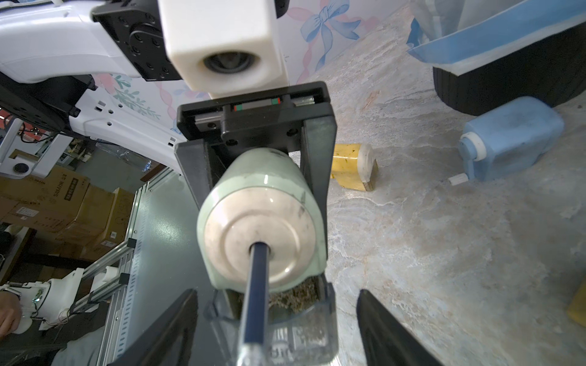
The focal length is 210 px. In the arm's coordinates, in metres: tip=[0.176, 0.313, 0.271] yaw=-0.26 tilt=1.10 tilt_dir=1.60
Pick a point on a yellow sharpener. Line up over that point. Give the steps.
Yellow sharpener: pixel (355, 166)
Going straight down, the gripper lands at: (285, 300)
Offset right in the picture ≈ 0.027 m
Offset up in the picture ≈ 0.180 m
Picture right, in the arm's axes = (cos(yaw), sin(yaw)) = (cos(-0.26), sin(-0.26)) = (0.966, -0.257)
Picture up, in the arm's axes = (-sin(yaw), cos(yaw)) = (0.257, 0.966)
Move = offset right × picture right + offset up × picture up = 0.027 × (0.966, -0.257) + 0.180 × (0.257, 0.966) = (0.072, 0.167) m
New position = tip + move = (0.176, 0.313) + (0.072, 0.167) = (0.248, 0.480) m
Length of the move = √(0.072² + 0.167²) = 0.182 m
Lined up before moving (within 0.02 m)? 0.182 ≥ 0.02, so no
